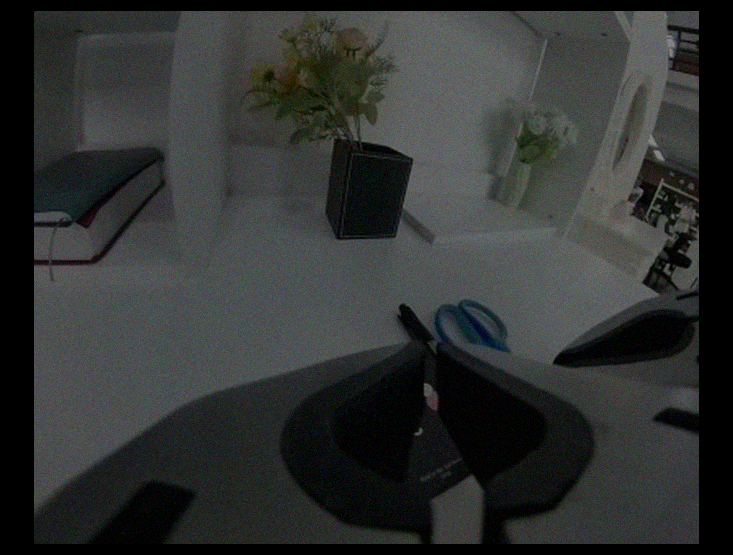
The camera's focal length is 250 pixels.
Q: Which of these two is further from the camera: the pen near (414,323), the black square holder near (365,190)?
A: the black square holder
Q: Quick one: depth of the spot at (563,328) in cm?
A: 22.8 centimetres
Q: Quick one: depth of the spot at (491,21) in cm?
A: 31.3 centimetres
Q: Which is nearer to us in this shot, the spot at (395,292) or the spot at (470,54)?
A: the spot at (395,292)
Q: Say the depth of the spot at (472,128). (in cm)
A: 47.9 centimetres
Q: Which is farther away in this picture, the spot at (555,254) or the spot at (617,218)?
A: the spot at (617,218)
